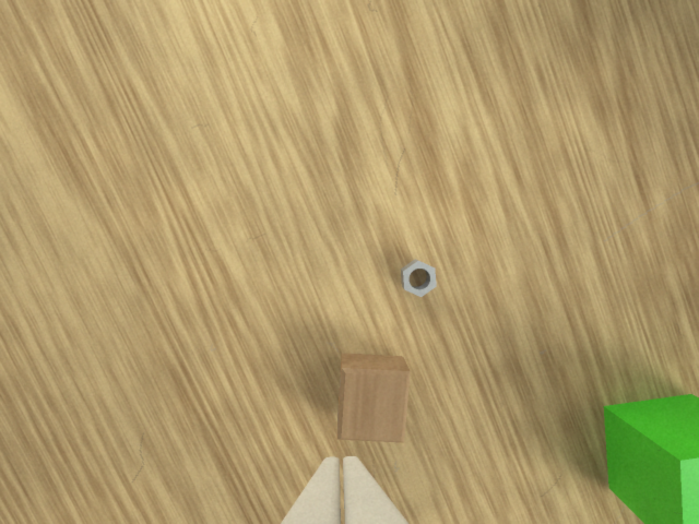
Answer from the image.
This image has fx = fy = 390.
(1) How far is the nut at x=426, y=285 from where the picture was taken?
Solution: 15.8 cm
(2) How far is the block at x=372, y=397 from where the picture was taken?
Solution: 14.8 cm
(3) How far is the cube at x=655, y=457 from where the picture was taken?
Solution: 14.3 cm
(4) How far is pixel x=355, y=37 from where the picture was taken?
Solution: 15.2 cm
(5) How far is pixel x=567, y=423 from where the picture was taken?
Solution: 17.1 cm
